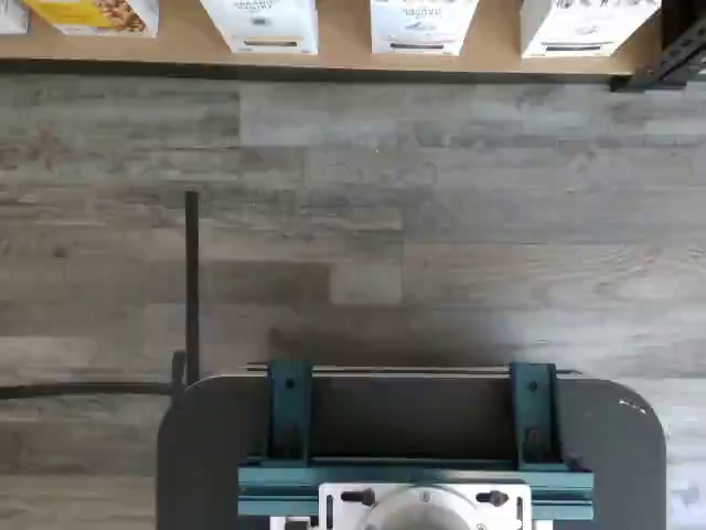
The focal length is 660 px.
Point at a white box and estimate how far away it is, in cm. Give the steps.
Position in the image: (273, 24)
Edges: (215, 27), (317, 27)
Apparent size = 317 - 215 = 102 px
Physical size: about 12.7 cm
Distance from the camera = focal length * physical size / apparent size = 660 * 12.7 / 102 = 82.2 cm
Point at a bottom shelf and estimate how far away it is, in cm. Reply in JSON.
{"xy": [342, 55], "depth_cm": 92.6}
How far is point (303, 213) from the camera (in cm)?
99.6
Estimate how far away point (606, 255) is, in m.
0.99
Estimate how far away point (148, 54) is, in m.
0.93
